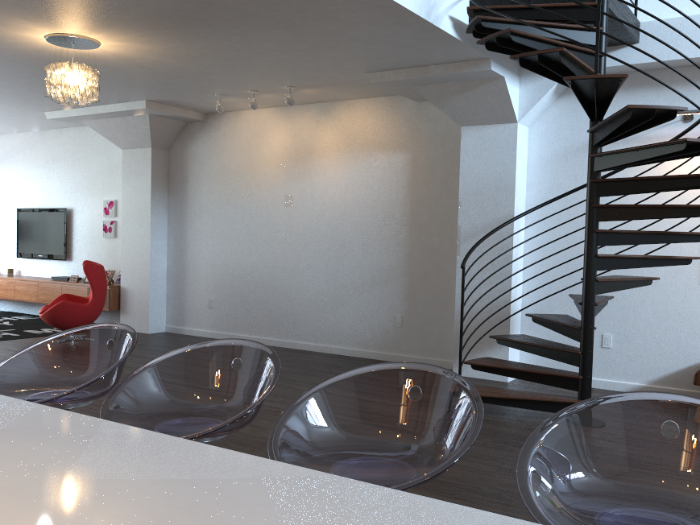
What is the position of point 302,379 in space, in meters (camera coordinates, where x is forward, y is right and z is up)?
(6.88, -0.46, -1.13)

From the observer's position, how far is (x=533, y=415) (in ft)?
18.5

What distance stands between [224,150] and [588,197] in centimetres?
546

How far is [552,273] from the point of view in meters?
7.04

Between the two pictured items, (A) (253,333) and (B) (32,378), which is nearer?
(B) (32,378)

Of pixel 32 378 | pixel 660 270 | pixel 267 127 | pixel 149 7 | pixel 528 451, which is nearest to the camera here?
pixel 528 451

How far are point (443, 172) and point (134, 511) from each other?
6.75m

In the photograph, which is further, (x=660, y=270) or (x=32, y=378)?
(x=660, y=270)

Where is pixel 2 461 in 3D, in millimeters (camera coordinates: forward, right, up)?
(1497, -723, -415)

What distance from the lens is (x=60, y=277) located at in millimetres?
11009

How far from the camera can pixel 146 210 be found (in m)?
9.88

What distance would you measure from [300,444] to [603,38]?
14.9 ft

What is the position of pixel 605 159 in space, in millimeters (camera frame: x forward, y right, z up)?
(5200, 1871, 758)

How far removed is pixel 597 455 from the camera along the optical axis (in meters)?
1.59

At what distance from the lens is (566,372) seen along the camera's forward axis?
18.1ft

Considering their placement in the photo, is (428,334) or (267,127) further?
(267,127)

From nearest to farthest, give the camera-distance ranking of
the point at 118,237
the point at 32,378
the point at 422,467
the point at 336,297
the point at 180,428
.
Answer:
the point at 422,467
the point at 180,428
the point at 32,378
the point at 336,297
the point at 118,237

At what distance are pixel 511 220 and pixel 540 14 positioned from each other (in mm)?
1723

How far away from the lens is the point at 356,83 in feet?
24.5

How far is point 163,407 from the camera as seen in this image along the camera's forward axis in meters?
2.22

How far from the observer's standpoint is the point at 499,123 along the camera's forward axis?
23.0 feet

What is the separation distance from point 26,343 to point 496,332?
5.64 m

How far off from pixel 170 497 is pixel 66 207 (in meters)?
10.9
